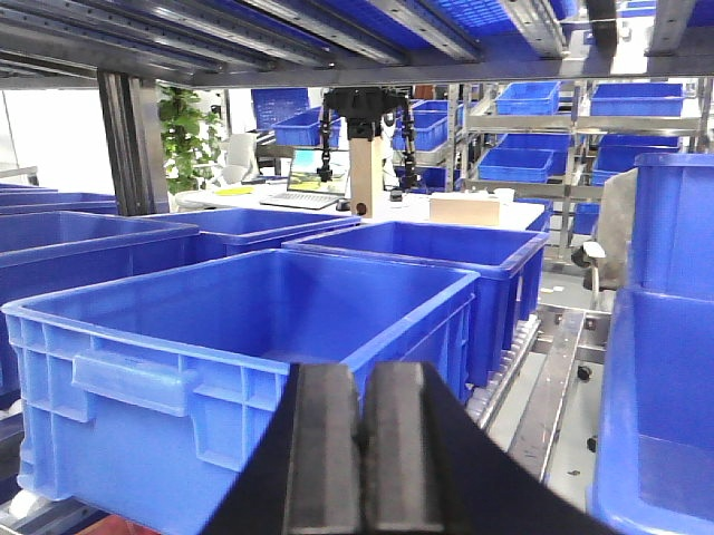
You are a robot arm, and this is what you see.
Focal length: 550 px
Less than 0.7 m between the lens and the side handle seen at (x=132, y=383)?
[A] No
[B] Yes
B

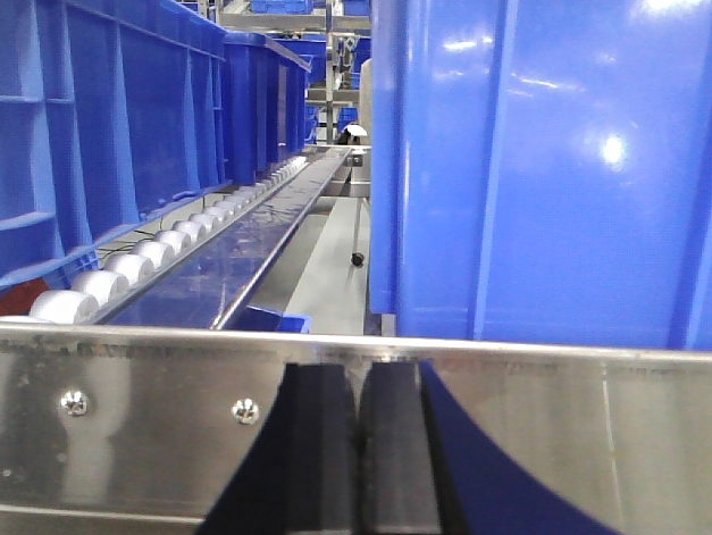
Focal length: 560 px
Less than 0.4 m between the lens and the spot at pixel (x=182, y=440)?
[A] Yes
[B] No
A

